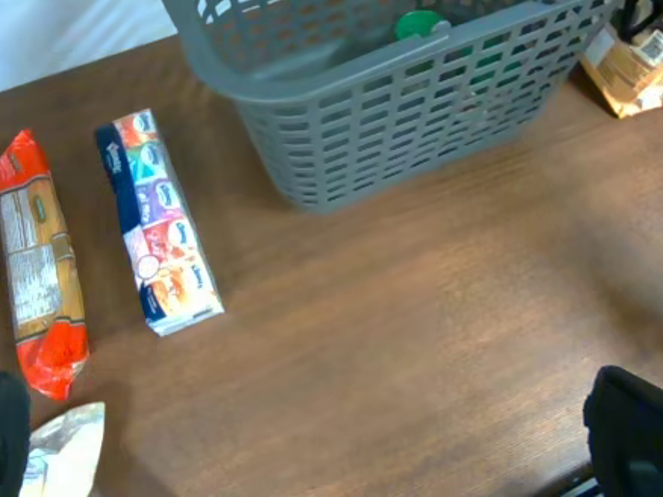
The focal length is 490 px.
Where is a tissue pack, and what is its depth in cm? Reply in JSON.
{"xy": [158, 225], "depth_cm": 53.5}
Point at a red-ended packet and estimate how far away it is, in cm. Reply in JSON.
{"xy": [41, 261], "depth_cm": 53.4}
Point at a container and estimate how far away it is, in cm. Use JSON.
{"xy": [401, 118], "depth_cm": 44.5}
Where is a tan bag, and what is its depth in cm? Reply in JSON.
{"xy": [656, 50], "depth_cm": 57.4}
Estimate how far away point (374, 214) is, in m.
0.596
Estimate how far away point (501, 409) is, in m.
0.498
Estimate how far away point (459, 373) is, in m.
0.514
